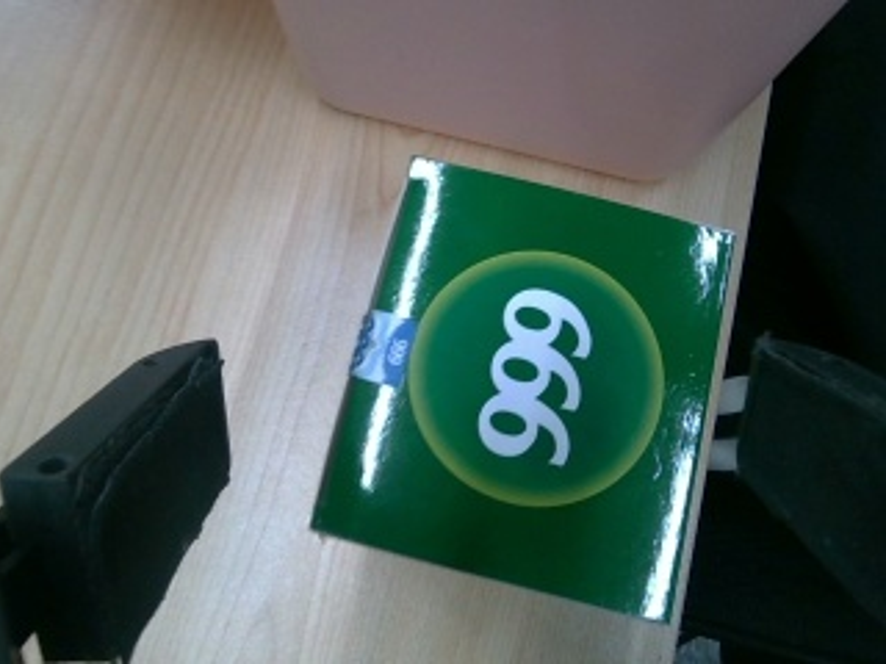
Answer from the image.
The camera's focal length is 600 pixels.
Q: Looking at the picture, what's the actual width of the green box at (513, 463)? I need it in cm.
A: 8
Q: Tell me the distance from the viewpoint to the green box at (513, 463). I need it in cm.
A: 12
